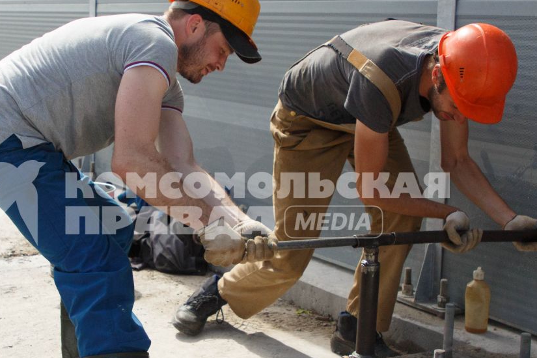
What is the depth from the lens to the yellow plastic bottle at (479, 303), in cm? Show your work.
Edge pixels: (478, 267), (478, 333)
Physical size across the view ≈ 28.9 cm
Size in pixels = 333 − 267 = 66 px
Focal length ≈ 890 px
Distance = focal length × physical size / size in pixels = 890 × 28.9 / 66 = 389.7 cm
